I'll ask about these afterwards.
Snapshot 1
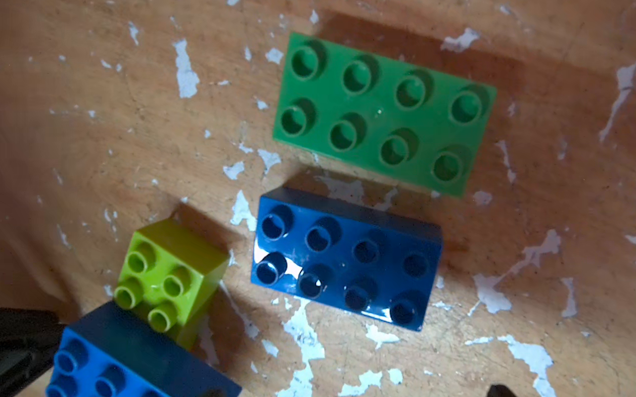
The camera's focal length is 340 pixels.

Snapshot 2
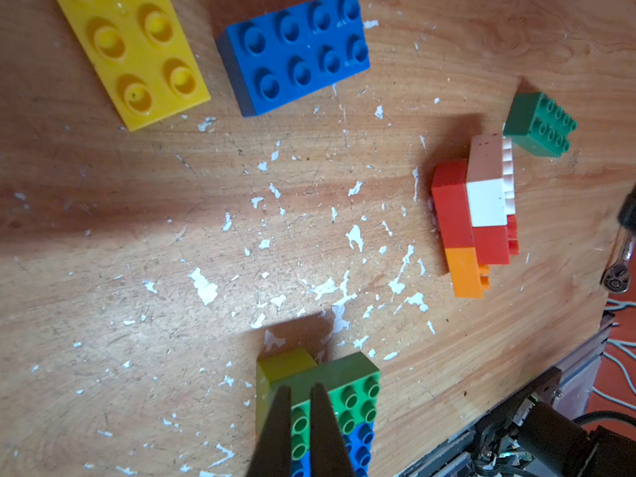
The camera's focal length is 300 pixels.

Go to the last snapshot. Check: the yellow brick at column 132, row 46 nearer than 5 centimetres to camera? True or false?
false
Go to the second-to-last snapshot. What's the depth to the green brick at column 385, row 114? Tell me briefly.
Measured from the camera, the green brick at column 385, row 114 is 10.2 centimetres away.
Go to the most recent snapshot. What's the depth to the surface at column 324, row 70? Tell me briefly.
Along the camera's viewing axis, the surface at column 324, row 70 is 13.1 centimetres out.
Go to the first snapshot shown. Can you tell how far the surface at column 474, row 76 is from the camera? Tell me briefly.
The distance between the lens and the surface at column 474, row 76 is 11.0 centimetres.
